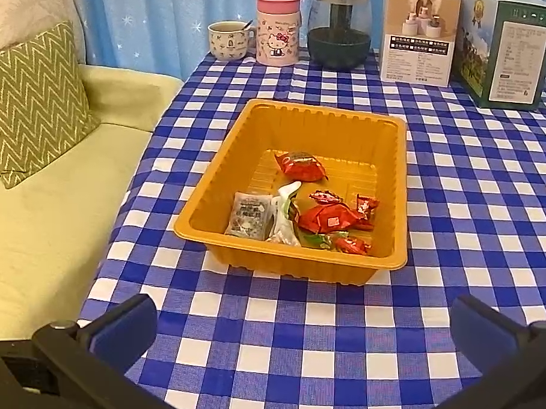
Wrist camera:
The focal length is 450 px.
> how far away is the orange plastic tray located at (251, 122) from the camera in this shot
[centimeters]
About 57.6 cm.
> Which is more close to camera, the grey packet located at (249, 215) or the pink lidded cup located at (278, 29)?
The grey packet, I think.
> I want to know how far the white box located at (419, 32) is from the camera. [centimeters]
About 76.8 cm from the camera.
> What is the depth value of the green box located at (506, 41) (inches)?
Around 26.7 in.
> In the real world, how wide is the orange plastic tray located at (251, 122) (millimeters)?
Probably around 216 mm.
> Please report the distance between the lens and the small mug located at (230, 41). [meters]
I'd say 0.851 m.
